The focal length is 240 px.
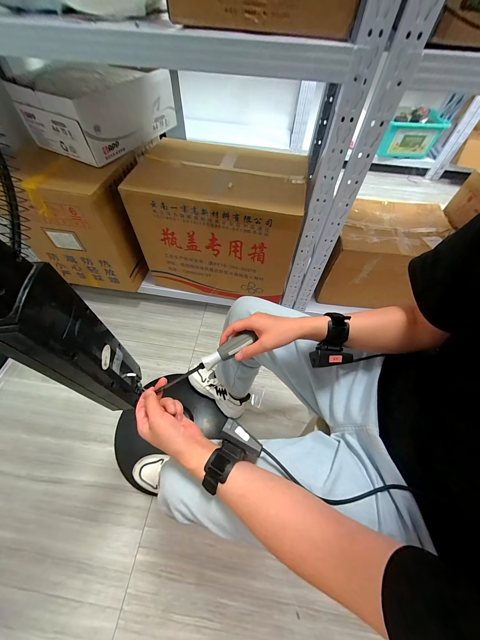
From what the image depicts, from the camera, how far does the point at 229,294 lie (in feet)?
3.550

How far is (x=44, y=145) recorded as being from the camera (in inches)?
36.63

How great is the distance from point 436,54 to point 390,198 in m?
1.891

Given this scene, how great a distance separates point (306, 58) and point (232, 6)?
0.562ft

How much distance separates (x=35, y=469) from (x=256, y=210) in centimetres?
115.7

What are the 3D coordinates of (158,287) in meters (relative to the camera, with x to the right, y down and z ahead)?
(-0.389, -0.157, 1.147)

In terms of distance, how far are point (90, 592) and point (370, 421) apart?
3.061ft

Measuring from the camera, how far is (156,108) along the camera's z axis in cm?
97.6

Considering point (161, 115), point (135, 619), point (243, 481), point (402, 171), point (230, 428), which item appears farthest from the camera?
point (402, 171)

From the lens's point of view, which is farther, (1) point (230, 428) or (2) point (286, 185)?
(2) point (286, 185)

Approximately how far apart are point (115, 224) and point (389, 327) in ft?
3.015

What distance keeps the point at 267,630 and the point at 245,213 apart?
3.872 feet

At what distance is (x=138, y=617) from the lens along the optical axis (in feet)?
2.167

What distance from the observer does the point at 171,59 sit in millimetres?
513

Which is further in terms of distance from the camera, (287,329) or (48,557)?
(48,557)

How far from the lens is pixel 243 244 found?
0.833 meters

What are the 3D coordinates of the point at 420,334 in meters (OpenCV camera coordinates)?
(0.284, 0.023, 0.376)

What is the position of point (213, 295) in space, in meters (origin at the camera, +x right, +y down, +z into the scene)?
(-0.123, -0.115, 1.109)

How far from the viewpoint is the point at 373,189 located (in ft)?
6.434

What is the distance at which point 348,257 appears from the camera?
0.872 meters

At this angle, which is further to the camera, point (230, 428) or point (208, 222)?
point (208, 222)

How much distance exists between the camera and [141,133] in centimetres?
97.6

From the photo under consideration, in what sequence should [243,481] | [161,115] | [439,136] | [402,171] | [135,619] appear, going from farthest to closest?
[402,171] > [439,136] > [161,115] > [135,619] > [243,481]
